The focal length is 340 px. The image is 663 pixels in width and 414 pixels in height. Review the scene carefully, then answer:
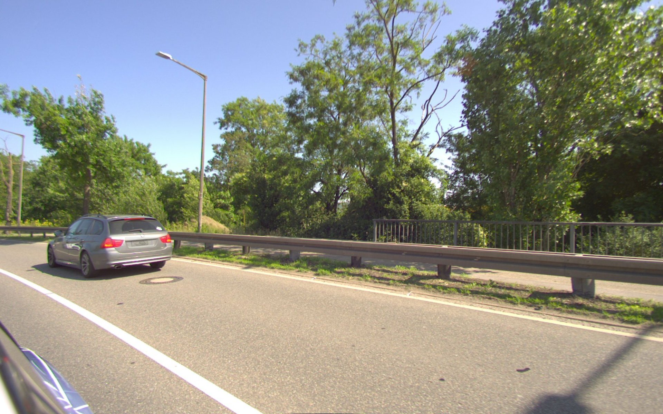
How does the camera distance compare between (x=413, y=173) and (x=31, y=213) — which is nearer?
(x=413, y=173)

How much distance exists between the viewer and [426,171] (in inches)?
488

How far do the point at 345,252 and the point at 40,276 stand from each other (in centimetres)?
723

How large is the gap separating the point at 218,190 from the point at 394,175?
848 inches

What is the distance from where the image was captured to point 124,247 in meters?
6.65

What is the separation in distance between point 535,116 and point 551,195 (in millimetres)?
1882

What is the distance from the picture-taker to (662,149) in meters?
9.37

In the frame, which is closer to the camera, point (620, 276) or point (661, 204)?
point (620, 276)

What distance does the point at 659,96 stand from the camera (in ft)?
20.4

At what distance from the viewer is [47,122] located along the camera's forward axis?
17484 millimetres

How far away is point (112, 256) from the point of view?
22.3 ft

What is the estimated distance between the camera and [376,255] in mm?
6804

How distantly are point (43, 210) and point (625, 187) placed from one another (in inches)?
2658

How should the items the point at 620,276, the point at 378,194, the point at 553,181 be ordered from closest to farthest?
1. the point at 620,276
2. the point at 553,181
3. the point at 378,194

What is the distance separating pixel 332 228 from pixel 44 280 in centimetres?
855

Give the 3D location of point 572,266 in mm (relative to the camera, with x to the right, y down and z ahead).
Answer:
(3370, 812, 4728)

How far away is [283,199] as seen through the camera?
1521 cm

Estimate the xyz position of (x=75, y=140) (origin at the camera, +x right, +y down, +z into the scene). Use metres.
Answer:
(-12.69, -3.21, 17.40)

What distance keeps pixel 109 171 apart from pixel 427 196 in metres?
16.3

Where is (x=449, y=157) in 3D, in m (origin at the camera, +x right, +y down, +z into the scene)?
(7.11, -2.73, 19.85)

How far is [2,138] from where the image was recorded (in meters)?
28.0

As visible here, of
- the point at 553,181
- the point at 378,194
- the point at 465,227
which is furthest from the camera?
the point at 378,194

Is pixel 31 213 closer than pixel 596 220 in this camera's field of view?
No
